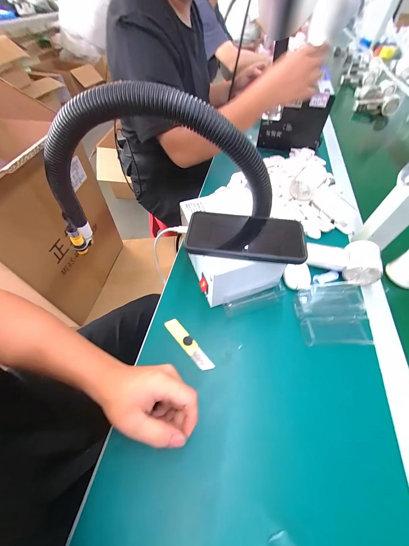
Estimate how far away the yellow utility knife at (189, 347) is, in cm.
32.2
